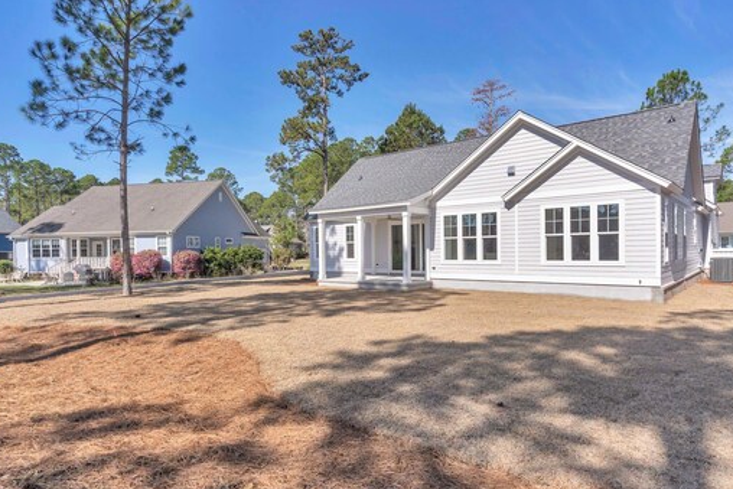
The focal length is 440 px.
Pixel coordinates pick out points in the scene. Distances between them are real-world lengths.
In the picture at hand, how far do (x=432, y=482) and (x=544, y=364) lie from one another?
3315mm

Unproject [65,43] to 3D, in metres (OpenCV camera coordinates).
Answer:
(-8.90, -5.92, 13.33)

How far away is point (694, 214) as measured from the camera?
16.5 m

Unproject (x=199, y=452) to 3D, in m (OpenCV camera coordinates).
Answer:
(-1.21, 1.52, 3.19)

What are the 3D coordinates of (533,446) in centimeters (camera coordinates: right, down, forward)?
(127, 153, 327)

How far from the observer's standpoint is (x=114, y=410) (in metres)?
4.18

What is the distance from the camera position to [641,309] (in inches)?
394

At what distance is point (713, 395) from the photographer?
4280 millimetres

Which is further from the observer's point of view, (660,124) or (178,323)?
(660,124)

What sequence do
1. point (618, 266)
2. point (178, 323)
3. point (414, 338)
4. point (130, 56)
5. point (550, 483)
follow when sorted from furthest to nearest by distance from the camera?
point (130, 56) > point (618, 266) > point (178, 323) > point (414, 338) > point (550, 483)

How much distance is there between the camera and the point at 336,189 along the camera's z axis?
2032 cm

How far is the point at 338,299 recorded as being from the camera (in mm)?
12914

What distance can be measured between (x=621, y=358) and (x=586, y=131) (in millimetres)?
11540

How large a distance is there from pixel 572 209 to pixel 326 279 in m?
9.46

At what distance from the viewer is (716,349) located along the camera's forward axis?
241 inches

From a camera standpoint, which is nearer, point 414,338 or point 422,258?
point 414,338

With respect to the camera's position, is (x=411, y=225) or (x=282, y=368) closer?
(x=282, y=368)

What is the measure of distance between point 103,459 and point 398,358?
3.71m

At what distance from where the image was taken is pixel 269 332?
314 inches

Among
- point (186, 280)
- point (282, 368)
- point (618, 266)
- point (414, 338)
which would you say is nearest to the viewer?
point (282, 368)

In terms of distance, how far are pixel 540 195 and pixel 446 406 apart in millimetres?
10228

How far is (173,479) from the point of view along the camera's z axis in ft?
9.06

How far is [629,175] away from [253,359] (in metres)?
10.6
